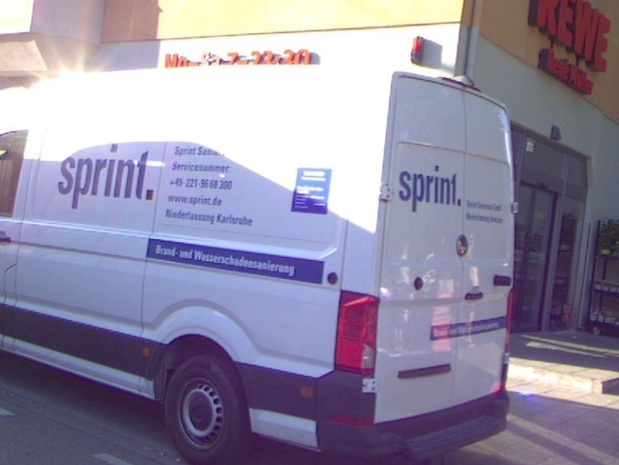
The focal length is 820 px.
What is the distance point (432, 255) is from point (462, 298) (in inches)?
16.6

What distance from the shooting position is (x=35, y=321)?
639 cm

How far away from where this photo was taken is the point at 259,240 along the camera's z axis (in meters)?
5.05

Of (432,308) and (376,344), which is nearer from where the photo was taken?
(376,344)

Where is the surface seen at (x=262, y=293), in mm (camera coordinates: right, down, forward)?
(-285, 356, 4956)

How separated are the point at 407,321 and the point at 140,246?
1983 mm

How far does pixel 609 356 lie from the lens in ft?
37.5

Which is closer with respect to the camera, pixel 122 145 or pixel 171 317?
pixel 171 317

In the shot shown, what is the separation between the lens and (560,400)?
8.12m

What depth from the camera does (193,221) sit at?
17.7 ft

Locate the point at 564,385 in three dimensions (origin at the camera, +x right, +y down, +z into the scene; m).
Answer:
(2.70, 1.57, 8.86)

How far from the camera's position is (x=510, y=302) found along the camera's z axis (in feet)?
19.2

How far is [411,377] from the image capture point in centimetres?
481

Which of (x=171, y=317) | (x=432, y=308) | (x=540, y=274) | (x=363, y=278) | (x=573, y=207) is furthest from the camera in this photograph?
(x=573, y=207)

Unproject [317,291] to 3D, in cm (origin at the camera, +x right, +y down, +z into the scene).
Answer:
(4, 33, 475)

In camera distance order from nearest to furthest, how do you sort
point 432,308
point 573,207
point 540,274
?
point 432,308
point 540,274
point 573,207

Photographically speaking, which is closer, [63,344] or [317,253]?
[317,253]

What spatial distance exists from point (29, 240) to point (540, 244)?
1067 centimetres

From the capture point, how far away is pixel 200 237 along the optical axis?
5.34m

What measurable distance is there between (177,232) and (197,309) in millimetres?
533

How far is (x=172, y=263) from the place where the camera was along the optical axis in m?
5.39

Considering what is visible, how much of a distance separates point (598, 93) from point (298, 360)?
35.2ft

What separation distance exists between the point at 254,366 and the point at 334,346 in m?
0.59
